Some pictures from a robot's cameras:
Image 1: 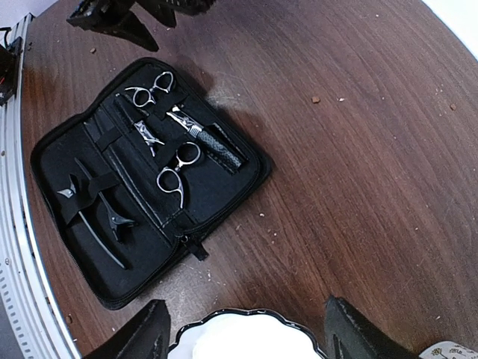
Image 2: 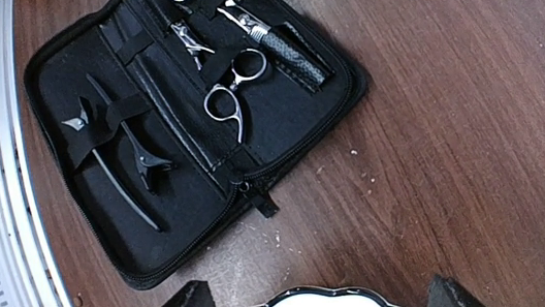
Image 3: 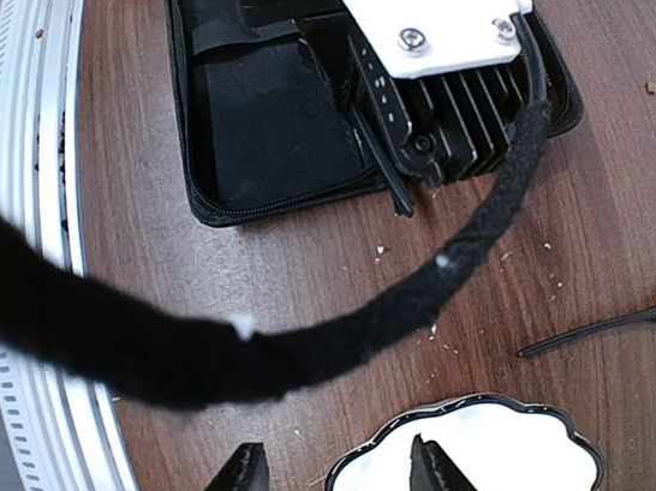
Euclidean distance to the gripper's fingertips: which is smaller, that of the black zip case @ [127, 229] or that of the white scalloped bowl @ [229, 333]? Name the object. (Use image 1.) The white scalloped bowl.
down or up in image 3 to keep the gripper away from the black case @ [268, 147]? Down.
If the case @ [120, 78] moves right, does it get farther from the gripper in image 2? No.
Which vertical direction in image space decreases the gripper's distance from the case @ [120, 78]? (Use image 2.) Up.
